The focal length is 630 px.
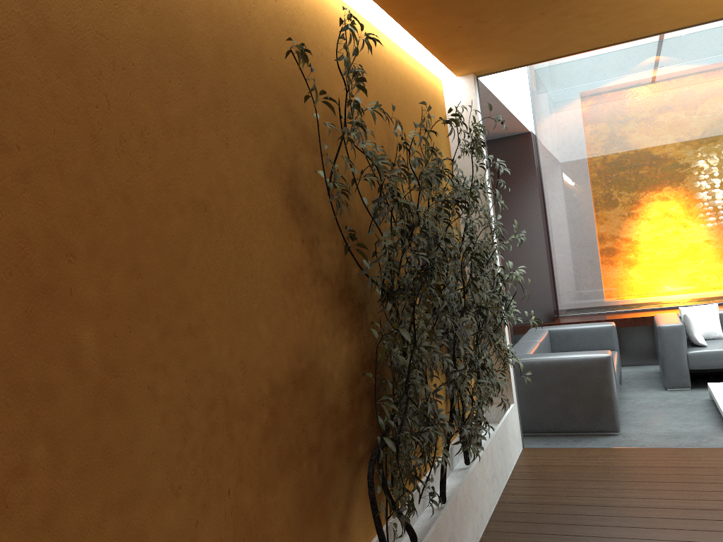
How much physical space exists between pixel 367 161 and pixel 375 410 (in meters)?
1.23

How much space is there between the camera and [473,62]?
4.59 meters

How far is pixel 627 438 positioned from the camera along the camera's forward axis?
16.3 feet

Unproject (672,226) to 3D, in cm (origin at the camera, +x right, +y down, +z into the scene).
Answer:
(382, -55, 768)

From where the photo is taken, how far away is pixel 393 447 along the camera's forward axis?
2.17 meters

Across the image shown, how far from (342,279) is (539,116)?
6.25 meters

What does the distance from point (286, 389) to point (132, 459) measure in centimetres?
78

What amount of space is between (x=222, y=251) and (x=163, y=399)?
0.53m

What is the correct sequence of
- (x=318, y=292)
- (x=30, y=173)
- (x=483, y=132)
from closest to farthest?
(x=30, y=173), (x=318, y=292), (x=483, y=132)

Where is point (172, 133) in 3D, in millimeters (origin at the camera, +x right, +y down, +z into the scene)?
(-561, -410, 1860)

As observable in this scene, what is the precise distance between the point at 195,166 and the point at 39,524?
1075 millimetres

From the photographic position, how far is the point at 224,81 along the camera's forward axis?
2.14 metres

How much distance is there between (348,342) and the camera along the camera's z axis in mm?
2821

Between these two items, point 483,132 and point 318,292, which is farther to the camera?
point 483,132

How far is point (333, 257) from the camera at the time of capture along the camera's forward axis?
2.78 meters

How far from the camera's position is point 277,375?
2.24 m

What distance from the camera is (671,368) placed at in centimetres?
617

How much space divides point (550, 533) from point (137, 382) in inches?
108

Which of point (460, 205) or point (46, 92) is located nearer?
point (46, 92)

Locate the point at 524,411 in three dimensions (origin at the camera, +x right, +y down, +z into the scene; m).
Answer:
(1.39, 1.20, 5.31)

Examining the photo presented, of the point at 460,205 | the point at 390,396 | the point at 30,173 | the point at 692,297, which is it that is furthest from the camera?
the point at 692,297

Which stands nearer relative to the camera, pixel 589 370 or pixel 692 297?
pixel 589 370

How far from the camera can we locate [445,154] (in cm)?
482
